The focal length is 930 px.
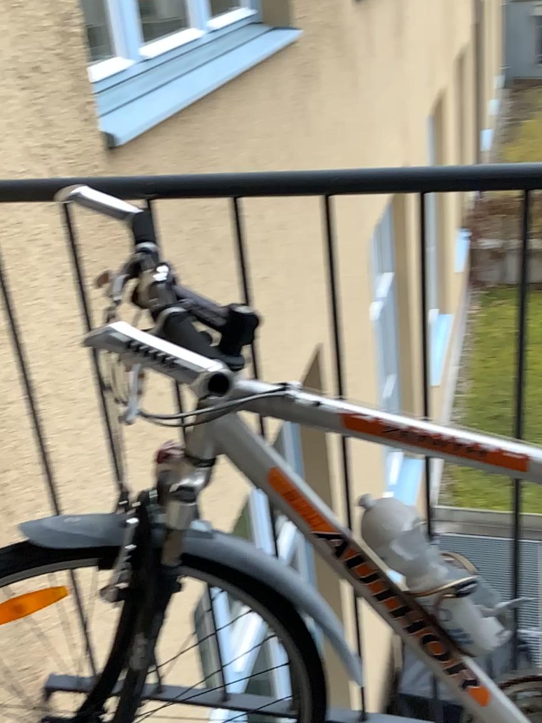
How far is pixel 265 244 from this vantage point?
3.49 metres

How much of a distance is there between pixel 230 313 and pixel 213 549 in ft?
0.99

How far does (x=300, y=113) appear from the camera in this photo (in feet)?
12.0

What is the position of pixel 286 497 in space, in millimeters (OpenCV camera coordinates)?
(20, 167, 1138)

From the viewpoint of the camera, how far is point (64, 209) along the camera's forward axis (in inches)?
48.1

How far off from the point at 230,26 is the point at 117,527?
2518mm

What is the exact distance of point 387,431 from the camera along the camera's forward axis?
1090mm

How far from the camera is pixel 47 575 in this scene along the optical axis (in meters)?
1.60

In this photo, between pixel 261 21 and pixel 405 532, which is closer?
pixel 405 532

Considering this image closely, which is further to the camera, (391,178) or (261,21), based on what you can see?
(261,21)

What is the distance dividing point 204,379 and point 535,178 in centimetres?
52

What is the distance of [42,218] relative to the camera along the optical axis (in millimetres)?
1778

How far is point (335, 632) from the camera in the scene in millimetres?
1249

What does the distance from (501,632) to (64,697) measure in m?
0.61

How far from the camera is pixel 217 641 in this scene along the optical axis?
4.36 feet

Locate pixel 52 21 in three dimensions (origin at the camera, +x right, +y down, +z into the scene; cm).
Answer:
(-41, -64, 175)

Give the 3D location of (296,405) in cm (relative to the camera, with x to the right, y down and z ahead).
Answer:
(3, 5, 106)

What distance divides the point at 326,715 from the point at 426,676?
0.57 feet

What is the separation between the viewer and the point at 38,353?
1722 mm

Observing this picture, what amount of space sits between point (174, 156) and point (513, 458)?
1699mm
